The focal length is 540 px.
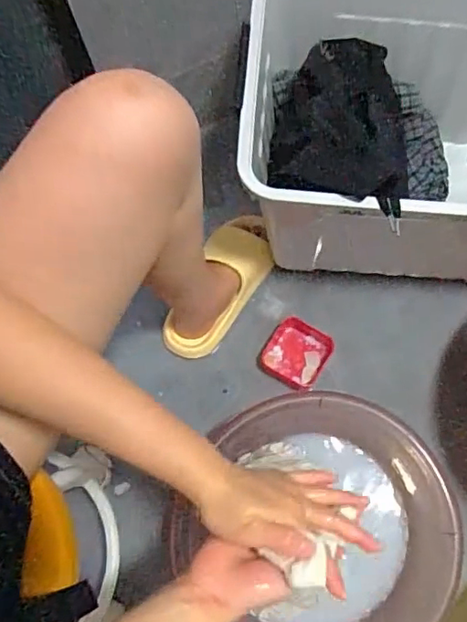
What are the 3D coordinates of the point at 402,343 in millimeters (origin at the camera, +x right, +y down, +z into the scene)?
(269, 53, 839)

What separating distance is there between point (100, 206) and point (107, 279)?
63 millimetres

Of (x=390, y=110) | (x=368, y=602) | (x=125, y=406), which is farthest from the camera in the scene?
(x=390, y=110)

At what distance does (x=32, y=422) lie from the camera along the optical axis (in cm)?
51.4

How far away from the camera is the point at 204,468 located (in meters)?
0.428

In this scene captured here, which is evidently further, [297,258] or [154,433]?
[297,258]

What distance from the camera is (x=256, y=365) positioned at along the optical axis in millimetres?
828

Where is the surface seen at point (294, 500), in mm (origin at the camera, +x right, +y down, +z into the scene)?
(51, 159, 441)

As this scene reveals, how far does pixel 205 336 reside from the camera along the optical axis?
2.671 feet

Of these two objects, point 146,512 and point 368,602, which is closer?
point 368,602

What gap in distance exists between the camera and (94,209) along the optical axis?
1.445ft

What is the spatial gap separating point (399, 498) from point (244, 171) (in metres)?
0.485

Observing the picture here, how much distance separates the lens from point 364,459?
744mm

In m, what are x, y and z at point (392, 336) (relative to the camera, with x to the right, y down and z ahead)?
(0.253, 0.041, 0.842)

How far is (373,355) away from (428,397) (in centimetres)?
11.0

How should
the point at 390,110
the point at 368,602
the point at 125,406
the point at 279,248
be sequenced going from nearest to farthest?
the point at 125,406
the point at 368,602
the point at 390,110
the point at 279,248

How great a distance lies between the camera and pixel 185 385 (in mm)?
824

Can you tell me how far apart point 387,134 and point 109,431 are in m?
0.589

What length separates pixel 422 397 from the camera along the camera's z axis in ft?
2.732

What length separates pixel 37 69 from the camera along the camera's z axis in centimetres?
43.3

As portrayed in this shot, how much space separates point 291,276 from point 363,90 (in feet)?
0.931

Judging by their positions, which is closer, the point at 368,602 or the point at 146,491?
the point at 368,602

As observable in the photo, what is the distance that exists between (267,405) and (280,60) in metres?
0.493
